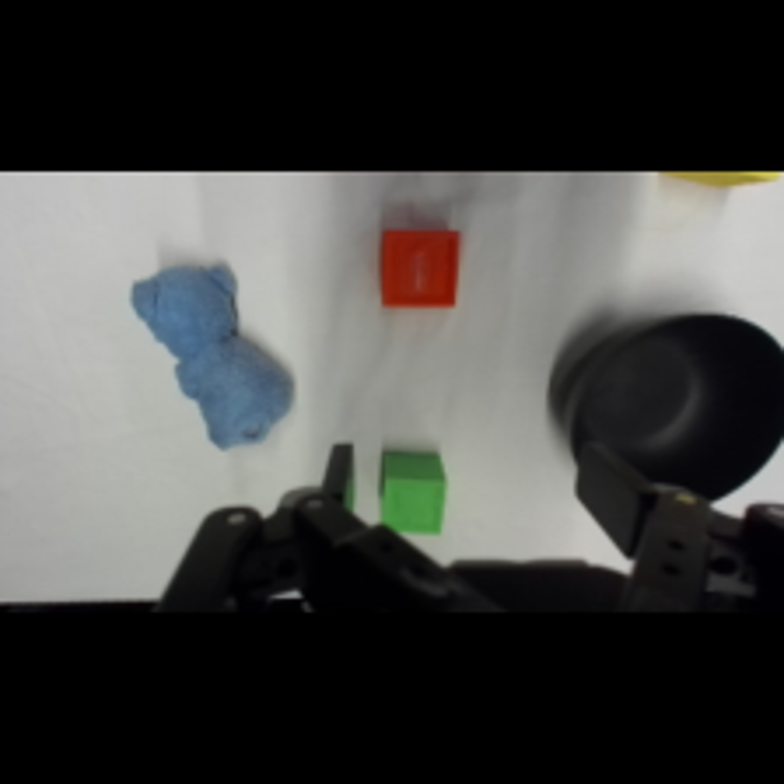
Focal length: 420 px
From the image, the width of the green cube seen at (411, 484) is estimated at 5.6 cm.
Between the blue stuffed toy seen at (239, 393) and the black bowl seen at (694, 404), the one that comes first in depth is the blue stuffed toy.
